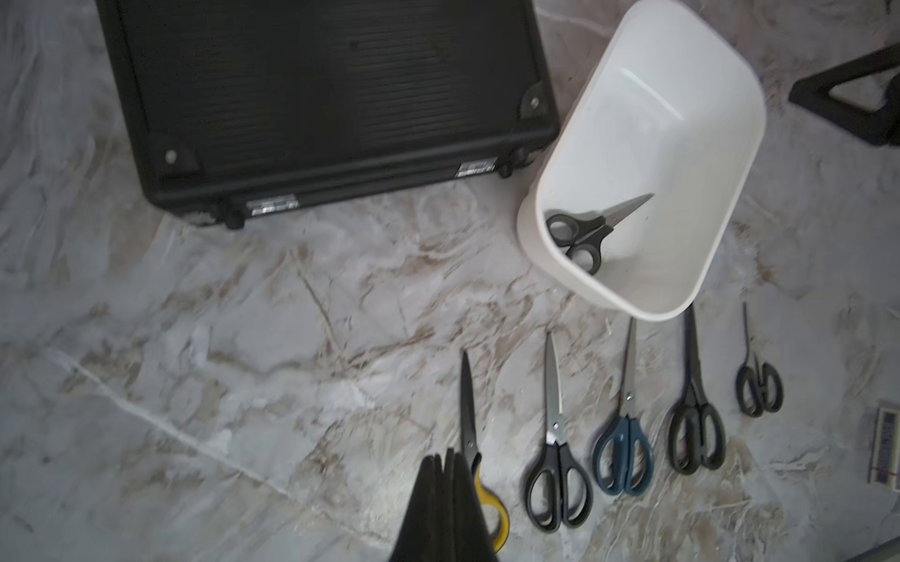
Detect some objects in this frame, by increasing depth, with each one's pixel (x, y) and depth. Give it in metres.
- black briefcase: [235, 111], 0.201 m
- yellow handled scissors: [473, 457], 0.278 m
- black handled scissors: [556, 460], 0.290 m
- black handled scissors: [583, 239], 0.303 m
- black handled scissors: [622, 434], 0.304 m
- black handled scissors: [694, 410], 0.321 m
- white plastic bin: [669, 110], 0.334 m
- black handled scissors: [764, 382], 0.346 m

